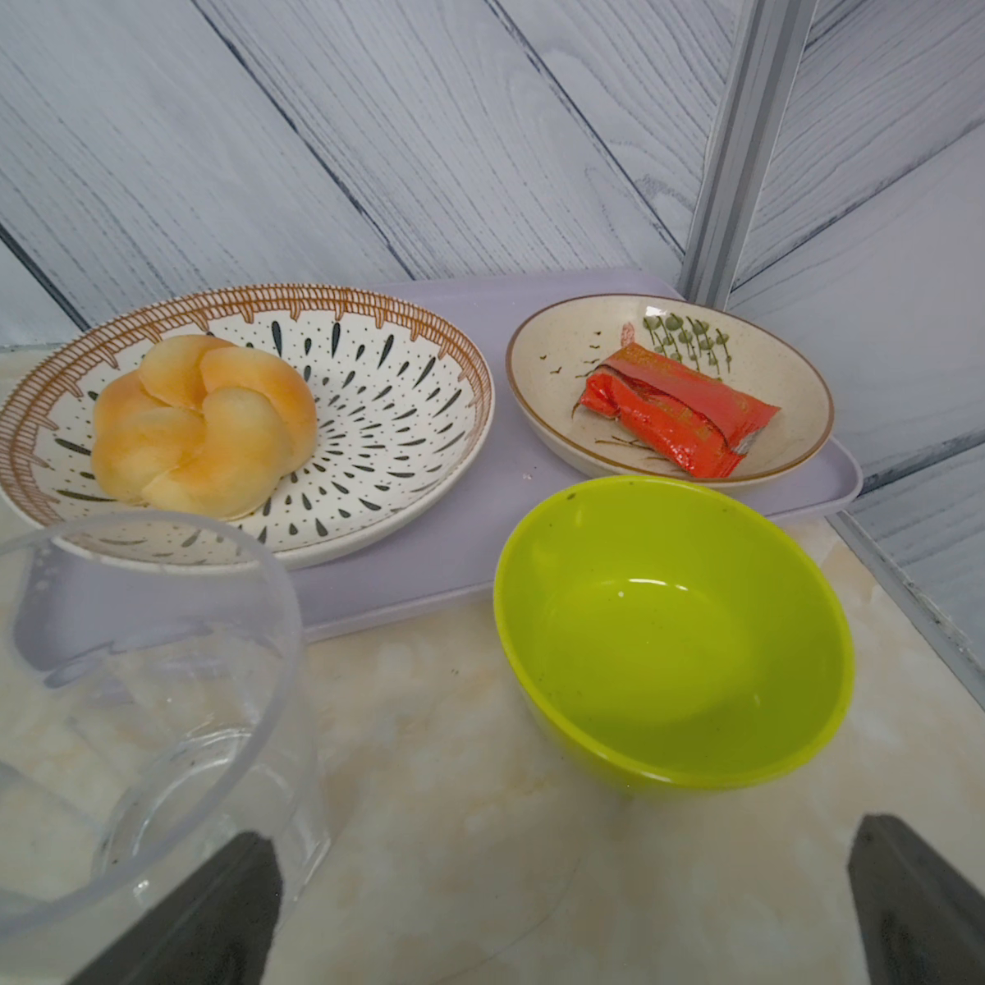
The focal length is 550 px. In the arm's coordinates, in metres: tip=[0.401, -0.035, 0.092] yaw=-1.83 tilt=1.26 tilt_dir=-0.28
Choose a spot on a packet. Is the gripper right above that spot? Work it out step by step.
Packet: pixel (675, 414)
Spot straight below the gripper: (520, 951)
Gap right in the image ≈ 0.073 m
Gap up in the image ≈ 0.209 m
Image right, in the arm's axes = (cos(yaw), sin(yaw)) = (cos(-1.83), sin(-1.83)) = (-0.256, -0.967)
Image up, in the arm's axes = (-sin(yaw), cos(yaw)) = (0.967, -0.256)
Move = gap right * image right + gap up * image up = 0.073 * (-0.256, -0.967) + 0.209 * (0.967, -0.256) = (0.183, -0.124) m
Target = tip + move = (0.401, -0.035) + (0.183, -0.124) = (0.584, -0.159) m
Length of the move = sqrt(0.183^2 + (-0.124)^2) = 0.221 m
Lined up (within 0.02 m)? 0.221 >= 0.02, so no
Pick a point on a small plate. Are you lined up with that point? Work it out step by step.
Small plate: pixel (552, 359)
Spot straight below the gripper: (520, 951)
Gap right in the image ≈ 0.010 m
Gap up in the image ≈ 0.271 m
Image right, in the arm's axes = (cos(yaw), sin(yaw)) = (cos(-1.83), sin(-1.83)) = (-0.256, -0.967)
Image up, in the arm's axes = (-sin(yaw), cos(yaw)) = (0.967, -0.256)
Move = gap right * image right + gap up * image up = 0.010 * (-0.256, -0.967) + 0.271 * (0.967, -0.256) = (0.259, -0.079) m
Target = tip + move = (0.401, -0.035) + (0.259, -0.079) = (0.660, -0.114) m
Length of the move = sqrt(0.259^2 + (-0.079)^2) = 0.271 m
Lined up (within 0.02 m)? 0.271 >= 0.02, so no
